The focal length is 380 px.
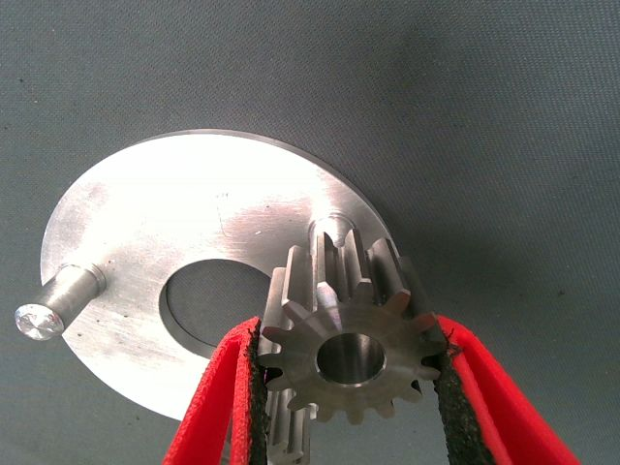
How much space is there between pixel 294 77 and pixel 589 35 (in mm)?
82

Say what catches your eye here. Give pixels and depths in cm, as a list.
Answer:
- planetary gear (350, 353): 8.8 cm

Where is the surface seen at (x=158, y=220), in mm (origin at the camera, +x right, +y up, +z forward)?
(-50, 6, 121)

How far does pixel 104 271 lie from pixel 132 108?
0.06 m

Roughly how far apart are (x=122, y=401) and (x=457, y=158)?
17.8 cm

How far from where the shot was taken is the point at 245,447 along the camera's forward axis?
6.2 cm

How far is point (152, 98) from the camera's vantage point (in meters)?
0.11

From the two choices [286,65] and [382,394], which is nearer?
[382,394]

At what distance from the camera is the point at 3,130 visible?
0.378ft

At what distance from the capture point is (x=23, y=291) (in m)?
0.14

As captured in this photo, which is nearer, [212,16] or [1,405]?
[212,16]

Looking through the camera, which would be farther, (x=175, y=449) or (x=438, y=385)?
(x=438, y=385)

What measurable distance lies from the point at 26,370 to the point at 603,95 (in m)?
0.24

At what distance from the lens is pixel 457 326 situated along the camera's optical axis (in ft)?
0.27

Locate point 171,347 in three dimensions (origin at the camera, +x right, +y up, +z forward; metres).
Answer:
(-0.056, -0.043, 0.149)

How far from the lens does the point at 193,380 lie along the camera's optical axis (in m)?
0.16

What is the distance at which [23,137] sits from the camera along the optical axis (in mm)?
116

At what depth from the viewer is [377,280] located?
0.277ft
